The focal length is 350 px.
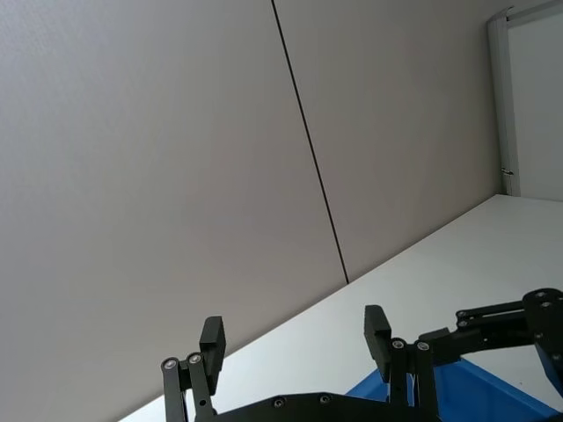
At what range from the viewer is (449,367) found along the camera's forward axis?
32.3 centimetres

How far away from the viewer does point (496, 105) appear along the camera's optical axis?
0.682 m

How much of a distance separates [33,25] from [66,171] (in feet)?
0.509

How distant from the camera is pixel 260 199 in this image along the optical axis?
1.676 ft

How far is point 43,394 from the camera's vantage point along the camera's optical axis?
1.361ft

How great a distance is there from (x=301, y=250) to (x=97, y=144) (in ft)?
1.059

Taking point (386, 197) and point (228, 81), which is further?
point (386, 197)

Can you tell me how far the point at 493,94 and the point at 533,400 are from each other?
0.616 meters

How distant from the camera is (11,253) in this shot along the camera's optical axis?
38.1 cm

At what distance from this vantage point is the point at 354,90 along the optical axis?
552 mm

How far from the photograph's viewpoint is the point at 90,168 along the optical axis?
15.96 inches

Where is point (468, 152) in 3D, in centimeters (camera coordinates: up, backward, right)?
(10.8, -69.4, 37.3)

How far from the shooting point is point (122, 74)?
16.00 inches

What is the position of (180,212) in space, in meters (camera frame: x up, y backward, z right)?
(-0.008, -0.461, -0.136)

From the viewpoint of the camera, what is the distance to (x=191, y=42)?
43.6 centimetres

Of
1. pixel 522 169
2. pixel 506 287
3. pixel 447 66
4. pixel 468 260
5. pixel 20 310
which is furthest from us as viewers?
pixel 522 169

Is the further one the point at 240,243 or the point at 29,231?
the point at 240,243

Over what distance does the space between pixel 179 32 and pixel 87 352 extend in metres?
0.417

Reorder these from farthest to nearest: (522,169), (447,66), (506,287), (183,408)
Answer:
(522,169), (447,66), (506,287), (183,408)

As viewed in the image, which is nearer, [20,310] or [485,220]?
[20,310]

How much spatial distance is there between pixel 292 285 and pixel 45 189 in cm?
36.2

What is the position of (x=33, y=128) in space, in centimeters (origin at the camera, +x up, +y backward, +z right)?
(8.5, -37.5, -27.2)

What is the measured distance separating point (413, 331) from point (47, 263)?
1.516 ft
